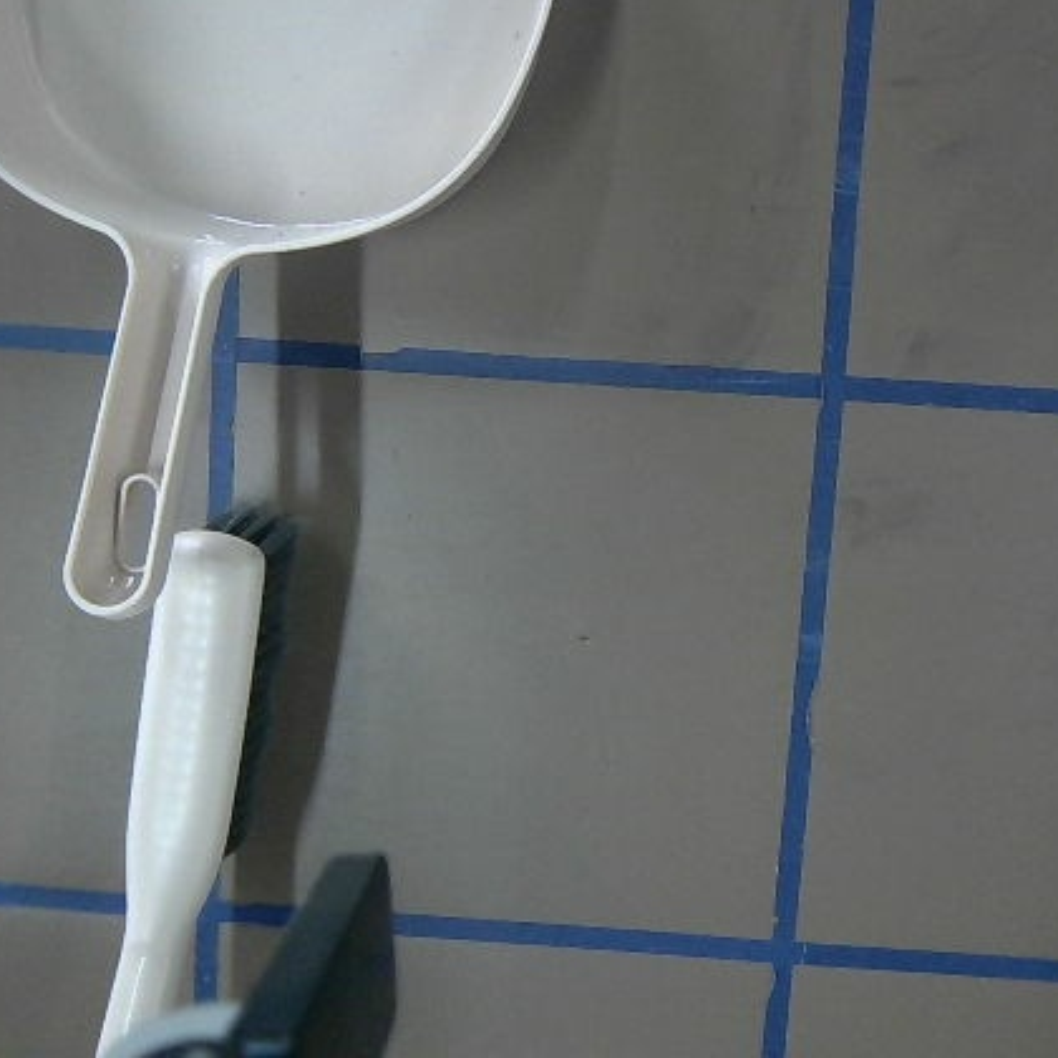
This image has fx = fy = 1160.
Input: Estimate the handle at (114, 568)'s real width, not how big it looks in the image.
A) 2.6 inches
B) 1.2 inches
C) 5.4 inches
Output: B
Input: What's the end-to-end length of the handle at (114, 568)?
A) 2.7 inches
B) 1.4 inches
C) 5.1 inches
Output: C
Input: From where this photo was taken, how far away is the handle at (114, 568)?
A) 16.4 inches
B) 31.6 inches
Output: A
